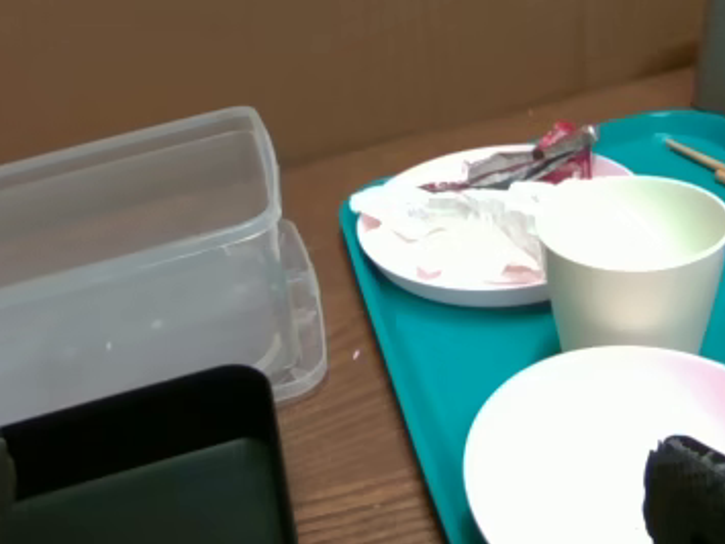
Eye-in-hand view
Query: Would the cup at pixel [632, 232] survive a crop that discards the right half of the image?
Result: no
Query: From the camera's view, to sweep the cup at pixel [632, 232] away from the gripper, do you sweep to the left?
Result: no
